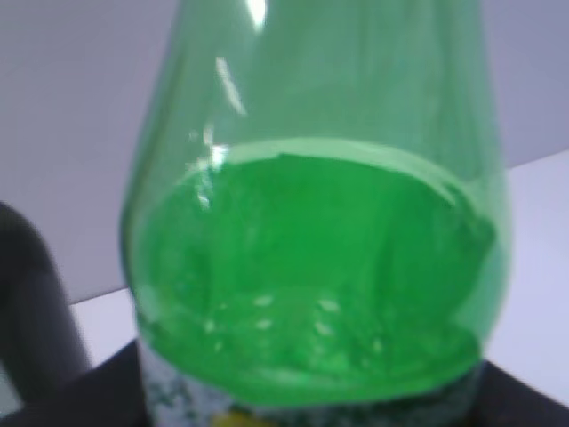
Depth-wise, the spot at x=83, y=204 or the spot at x=71, y=395: which comes first? Format: JSON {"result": "spot at x=71, y=395"}
Going by depth from the camera, is the spot at x=87, y=296 the nearer one relative to the spot at x=112, y=56? Format: JSON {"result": false}
Say the depth of the spot at x=60, y=76. [cm] Format: JSON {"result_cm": 26.0}
At what distance from the camera does the spot at x=83, y=164 appear, in cm? Format: JSON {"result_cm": 29.2}
